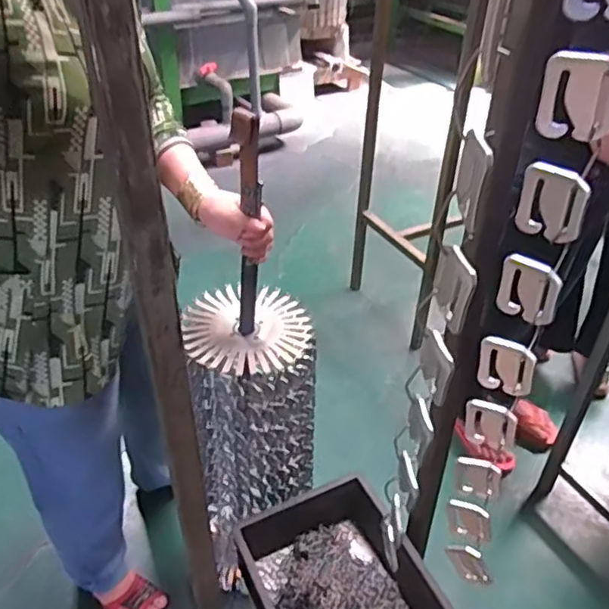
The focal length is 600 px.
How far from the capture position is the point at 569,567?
146.4 cm

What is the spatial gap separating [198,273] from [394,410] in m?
1.22

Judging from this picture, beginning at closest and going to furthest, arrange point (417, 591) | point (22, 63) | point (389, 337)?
point (22, 63)
point (417, 591)
point (389, 337)

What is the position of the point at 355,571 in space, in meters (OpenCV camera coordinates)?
(0.077, 0.407, 0.914)

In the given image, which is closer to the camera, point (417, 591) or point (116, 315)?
point (116, 315)

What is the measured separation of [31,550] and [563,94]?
144.2 centimetres

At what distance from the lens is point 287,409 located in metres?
0.97

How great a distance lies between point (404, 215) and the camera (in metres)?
2.58

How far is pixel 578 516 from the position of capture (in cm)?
153.5

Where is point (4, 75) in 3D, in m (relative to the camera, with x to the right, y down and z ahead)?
(-0.287, -0.219, 0.566)

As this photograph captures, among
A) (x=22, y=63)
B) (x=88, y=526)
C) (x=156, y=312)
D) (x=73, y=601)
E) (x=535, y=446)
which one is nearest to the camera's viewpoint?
(x=156, y=312)

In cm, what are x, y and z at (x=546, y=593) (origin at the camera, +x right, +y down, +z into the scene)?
(57.0, 68.1, 141.5)

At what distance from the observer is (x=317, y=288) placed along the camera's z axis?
2.34 meters

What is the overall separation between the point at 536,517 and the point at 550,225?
4.703 ft

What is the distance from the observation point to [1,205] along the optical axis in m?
0.65

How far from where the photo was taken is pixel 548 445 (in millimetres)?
1626

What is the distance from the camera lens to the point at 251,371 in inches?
35.16

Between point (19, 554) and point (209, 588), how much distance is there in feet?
2.65

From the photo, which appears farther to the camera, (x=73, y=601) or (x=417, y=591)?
(x=73, y=601)

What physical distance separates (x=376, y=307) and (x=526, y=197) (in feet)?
6.17

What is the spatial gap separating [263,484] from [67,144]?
663 mm

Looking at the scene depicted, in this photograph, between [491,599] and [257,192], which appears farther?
[491,599]

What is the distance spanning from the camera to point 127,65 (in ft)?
1.20
